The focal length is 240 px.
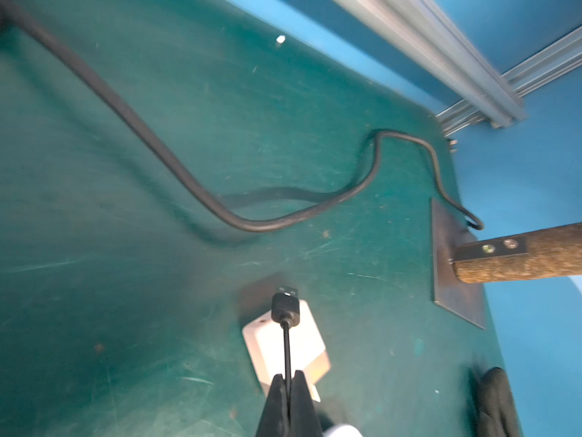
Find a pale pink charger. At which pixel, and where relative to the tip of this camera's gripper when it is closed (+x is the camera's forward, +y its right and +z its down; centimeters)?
(306,345), offset (4.4, 1.0, 1.1)

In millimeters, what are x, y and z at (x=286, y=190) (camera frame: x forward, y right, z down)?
(194, -4, -20)

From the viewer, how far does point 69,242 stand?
0.364 feet

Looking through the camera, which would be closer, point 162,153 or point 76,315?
point 76,315

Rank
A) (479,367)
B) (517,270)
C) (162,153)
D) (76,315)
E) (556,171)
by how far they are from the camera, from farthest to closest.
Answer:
1. (556,171)
2. (479,367)
3. (517,270)
4. (162,153)
5. (76,315)

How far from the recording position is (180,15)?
178mm

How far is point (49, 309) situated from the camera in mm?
101

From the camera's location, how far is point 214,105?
0.574 feet

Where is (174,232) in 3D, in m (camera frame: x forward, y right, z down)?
(0.138, -0.067, 0.008)

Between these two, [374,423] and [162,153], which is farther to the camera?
[374,423]

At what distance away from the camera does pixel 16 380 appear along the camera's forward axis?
9.0 cm

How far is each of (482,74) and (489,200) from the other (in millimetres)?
213

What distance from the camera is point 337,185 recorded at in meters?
0.230

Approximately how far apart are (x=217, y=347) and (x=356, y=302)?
4.85 inches

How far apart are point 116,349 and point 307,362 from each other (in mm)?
96

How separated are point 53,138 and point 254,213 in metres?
0.108

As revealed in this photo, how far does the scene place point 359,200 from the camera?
0.803 ft

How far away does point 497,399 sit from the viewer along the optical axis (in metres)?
0.279
